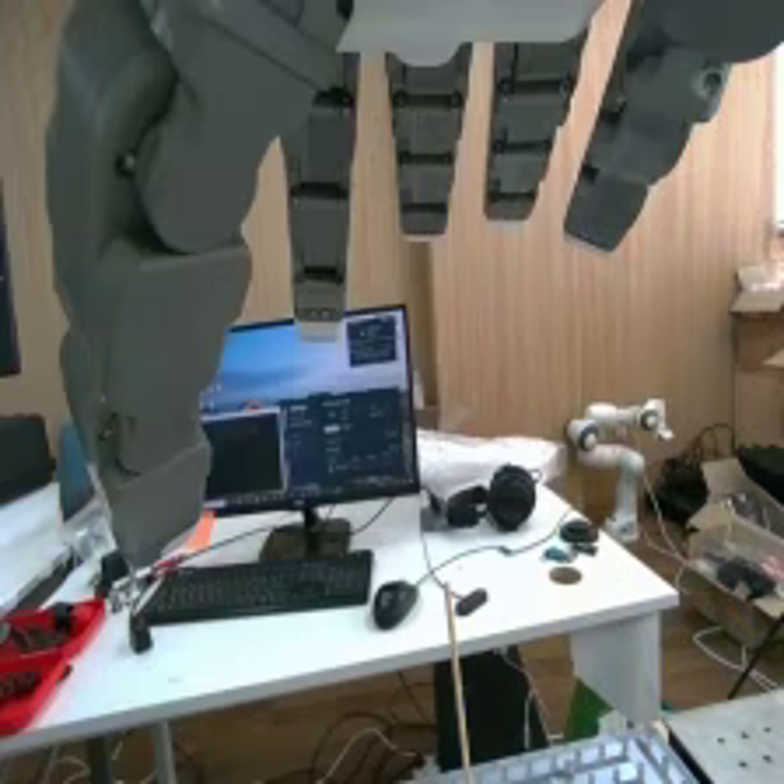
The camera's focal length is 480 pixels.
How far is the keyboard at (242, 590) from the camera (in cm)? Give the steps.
Physical size ≈ 43.2 cm
Edge pixels: (151, 600), (370, 577)
Size in pixels = √((370 − 151)² + (600 − 577)²) = 220 px
Depth = focal length × physical size / size in pixels = 480 × 43.2 / 220 = 94.3 cm
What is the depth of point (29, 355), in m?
2.56
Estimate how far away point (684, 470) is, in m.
2.87
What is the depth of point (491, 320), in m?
2.64
